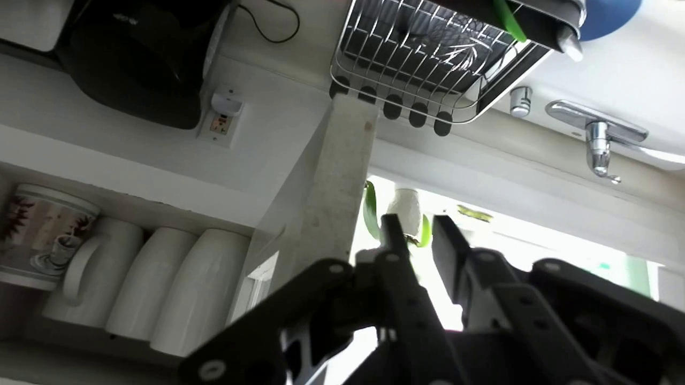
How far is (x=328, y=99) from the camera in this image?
0.866m

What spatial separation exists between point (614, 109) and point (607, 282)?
939mm

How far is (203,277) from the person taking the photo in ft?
1.483

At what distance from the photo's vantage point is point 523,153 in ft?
3.114

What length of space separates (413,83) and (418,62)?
63 millimetres

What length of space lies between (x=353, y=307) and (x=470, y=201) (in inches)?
32.12

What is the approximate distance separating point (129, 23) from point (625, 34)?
0.795m

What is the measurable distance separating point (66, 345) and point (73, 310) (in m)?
0.114

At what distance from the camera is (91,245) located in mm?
512

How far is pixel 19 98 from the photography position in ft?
2.348

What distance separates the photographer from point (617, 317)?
101 mm

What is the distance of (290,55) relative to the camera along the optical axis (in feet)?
2.837

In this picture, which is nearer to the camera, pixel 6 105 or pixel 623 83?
pixel 6 105

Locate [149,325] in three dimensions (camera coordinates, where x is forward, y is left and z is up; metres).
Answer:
(0.488, 0.244, -0.162)

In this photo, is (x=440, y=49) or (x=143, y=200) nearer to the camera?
(x=143, y=200)

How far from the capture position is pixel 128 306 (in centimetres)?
50.0

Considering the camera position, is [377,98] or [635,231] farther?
[635,231]

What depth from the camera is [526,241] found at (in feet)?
3.160

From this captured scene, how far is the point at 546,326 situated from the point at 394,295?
35mm

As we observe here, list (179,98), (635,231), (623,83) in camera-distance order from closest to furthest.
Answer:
(179,98)
(623,83)
(635,231)

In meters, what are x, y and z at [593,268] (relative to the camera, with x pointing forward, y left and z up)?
(0.984, -0.620, -0.184)

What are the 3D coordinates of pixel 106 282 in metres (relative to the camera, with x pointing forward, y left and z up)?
(0.518, 0.315, -0.114)

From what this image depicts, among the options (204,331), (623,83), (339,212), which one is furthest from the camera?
(623,83)
